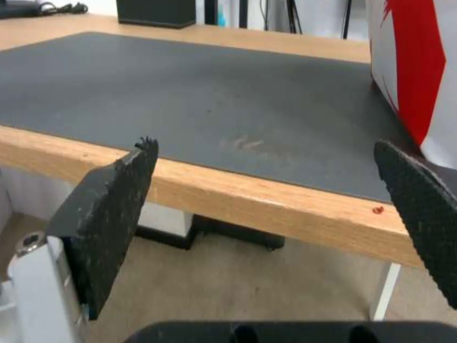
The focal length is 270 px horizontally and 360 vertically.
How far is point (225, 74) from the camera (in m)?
0.443
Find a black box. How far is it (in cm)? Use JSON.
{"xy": [160, 2], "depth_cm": 75.0}
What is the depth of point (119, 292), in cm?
105.3
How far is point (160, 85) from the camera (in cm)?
39.3
